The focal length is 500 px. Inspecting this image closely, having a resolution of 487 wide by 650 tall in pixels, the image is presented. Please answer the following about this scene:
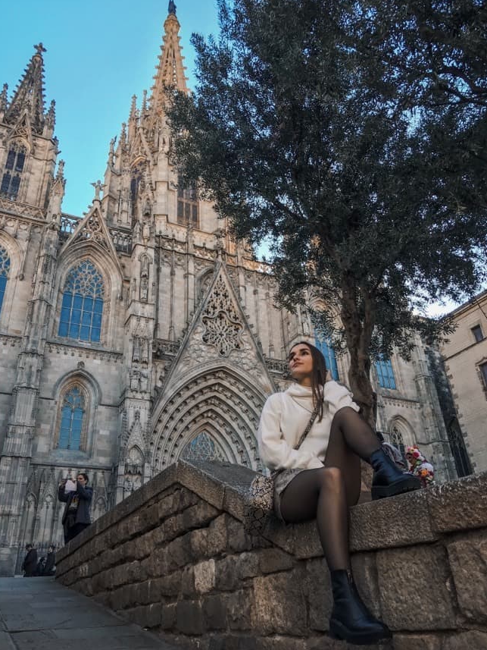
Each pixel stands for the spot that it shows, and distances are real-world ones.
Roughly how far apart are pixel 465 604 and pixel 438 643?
0.23 metres

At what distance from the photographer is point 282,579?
302 centimetres

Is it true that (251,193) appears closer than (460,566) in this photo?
No

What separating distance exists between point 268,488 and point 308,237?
8352 millimetres

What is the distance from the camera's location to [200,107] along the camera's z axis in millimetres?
10954

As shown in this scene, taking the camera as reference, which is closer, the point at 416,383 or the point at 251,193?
the point at 251,193

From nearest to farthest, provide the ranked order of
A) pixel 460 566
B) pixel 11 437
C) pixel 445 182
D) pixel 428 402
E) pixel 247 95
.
1. pixel 460 566
2. pixel 445 182
3. pixel 247 95
4. pixel 11 437
5. pixel 428 402

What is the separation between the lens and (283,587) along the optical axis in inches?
118

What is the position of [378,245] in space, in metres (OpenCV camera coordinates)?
(2.36, -1.39, 8.71)

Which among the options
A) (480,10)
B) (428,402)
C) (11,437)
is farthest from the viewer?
(428,402)

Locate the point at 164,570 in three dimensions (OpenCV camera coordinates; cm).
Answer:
(-69, 216, 436)

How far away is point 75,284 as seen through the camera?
20.5 metres

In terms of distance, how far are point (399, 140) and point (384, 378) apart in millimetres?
18621

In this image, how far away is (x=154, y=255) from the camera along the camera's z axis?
21915 mm

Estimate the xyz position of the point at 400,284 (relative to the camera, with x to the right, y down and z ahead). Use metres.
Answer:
(3.04, -0.78, 9.65)

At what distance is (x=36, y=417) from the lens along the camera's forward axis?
17044 millimetres

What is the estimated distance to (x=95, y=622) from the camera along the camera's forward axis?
4780 mm

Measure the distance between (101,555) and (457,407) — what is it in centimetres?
2073

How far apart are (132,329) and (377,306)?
11.4 m

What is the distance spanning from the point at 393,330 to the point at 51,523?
39.8 feet

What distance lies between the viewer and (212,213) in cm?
2717

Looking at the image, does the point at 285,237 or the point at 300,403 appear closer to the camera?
the point at 300,403

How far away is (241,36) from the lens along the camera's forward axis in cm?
1042
